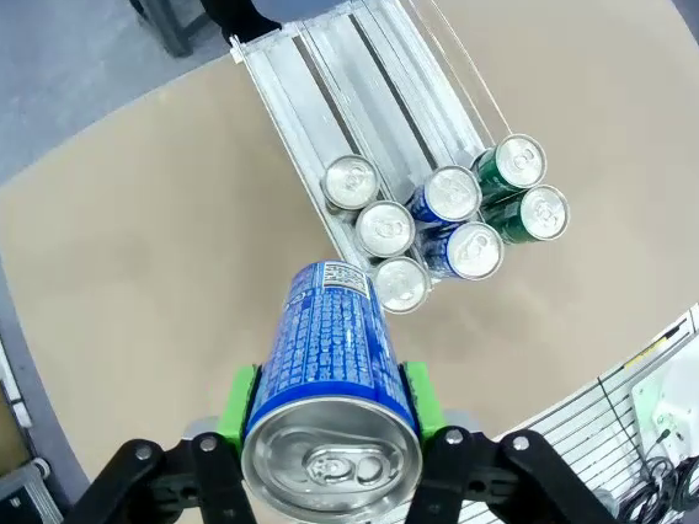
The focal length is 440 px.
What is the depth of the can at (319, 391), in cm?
13.4
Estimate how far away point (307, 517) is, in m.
0.122
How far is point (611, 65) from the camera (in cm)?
53.2
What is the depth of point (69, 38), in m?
1.448
